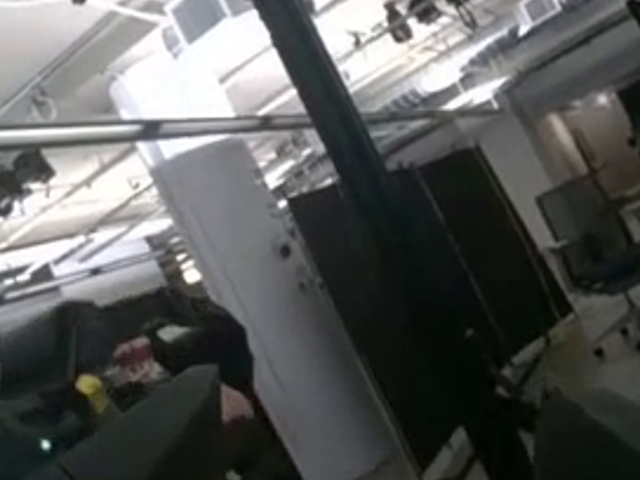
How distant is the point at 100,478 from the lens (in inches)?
2.71

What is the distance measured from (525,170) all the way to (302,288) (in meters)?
1.684

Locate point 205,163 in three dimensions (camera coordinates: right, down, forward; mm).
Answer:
(-734, -487, 4880)

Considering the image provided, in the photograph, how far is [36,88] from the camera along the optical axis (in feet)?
14.214

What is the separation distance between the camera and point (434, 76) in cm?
515.6

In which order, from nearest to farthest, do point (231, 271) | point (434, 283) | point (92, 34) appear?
point (434, 283), point (92, 34), point (231, 271)

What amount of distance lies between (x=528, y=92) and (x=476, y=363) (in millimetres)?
4687

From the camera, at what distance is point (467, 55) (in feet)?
16.849

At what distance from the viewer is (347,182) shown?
72.7 centimetres

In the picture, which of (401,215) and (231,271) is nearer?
(401,215)

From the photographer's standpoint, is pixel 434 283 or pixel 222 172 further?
pixel 222 172

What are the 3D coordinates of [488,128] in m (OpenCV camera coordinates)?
(1.125, -0.746, 5.158)

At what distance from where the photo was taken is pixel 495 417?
705 millimetres

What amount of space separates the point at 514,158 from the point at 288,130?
152.0 centimetres

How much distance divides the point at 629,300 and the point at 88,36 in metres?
3.647

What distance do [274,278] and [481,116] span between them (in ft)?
5.811

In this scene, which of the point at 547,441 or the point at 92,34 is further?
the point at 92,34

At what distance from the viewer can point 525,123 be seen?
512.3 centimetres

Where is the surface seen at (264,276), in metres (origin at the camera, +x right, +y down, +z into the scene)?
(-0.355, 0.235, 4.840)

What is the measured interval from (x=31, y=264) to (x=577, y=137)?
3692 millimetres

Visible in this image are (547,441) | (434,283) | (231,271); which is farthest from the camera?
(231,271)

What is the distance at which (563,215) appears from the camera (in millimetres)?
4911

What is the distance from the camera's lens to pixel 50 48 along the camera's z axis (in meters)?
4.113
